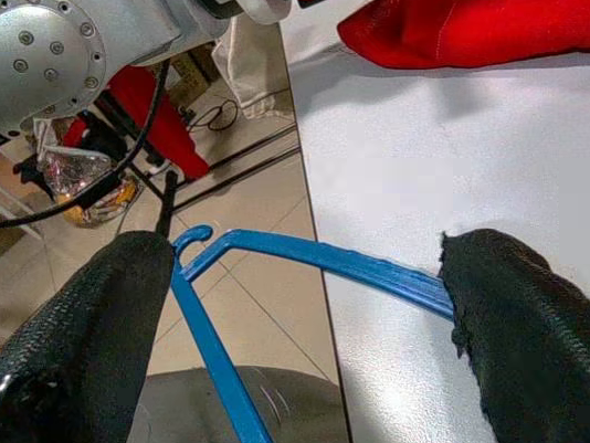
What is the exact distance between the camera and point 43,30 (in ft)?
0.57

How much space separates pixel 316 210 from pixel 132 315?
9.7cm

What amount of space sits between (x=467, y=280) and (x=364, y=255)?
5.0 centimetres

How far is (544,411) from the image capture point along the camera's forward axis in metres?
0.07

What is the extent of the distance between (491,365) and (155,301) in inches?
2.57

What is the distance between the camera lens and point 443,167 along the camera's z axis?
0.479 ft

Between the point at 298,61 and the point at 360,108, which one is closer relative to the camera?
the point at 360,108

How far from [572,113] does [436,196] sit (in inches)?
1.82

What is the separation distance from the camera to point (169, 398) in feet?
0.96

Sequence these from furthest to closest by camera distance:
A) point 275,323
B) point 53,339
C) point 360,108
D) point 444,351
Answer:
1. point 275,323
2. point 360,108
3. point 444,351
4. point 53,339

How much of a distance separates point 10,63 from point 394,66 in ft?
0.54

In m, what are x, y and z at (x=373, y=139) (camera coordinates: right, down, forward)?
(0.031, -0.032, 0.174)

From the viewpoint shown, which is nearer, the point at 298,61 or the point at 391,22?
the point at 391,22

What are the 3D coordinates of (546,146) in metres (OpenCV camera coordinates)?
(0.073, -0.022, 0.131)

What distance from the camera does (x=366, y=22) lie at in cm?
20.2

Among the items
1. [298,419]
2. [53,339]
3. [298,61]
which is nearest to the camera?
[53,339]

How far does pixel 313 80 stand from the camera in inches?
9.09

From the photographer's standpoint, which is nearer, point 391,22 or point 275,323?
point 391,22

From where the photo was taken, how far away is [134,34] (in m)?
0.19

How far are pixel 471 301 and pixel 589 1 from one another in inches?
4.32

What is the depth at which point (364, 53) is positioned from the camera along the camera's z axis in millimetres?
206

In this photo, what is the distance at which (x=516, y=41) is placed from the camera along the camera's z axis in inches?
5.94

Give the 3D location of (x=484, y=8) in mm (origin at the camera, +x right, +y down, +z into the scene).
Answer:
(69, -78, 160)
